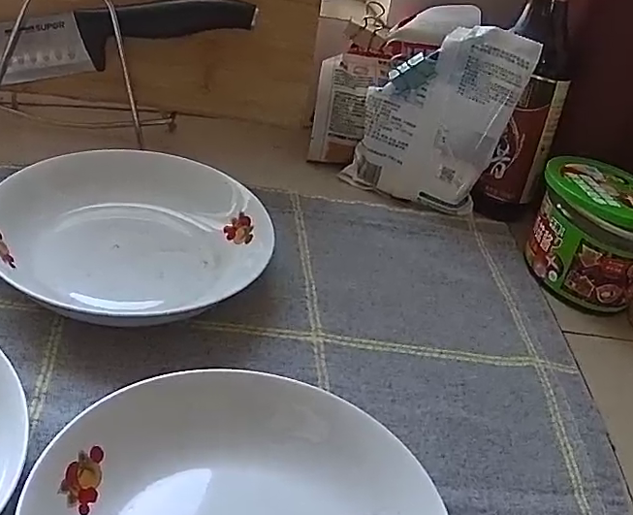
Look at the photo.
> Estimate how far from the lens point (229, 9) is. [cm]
48 cm.
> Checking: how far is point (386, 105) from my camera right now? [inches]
21 in.
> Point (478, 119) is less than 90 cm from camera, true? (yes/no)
Yes.
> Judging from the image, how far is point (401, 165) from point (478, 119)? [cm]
7 cm.
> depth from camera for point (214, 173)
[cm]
48 cm.
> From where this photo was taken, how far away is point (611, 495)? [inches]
14 in.
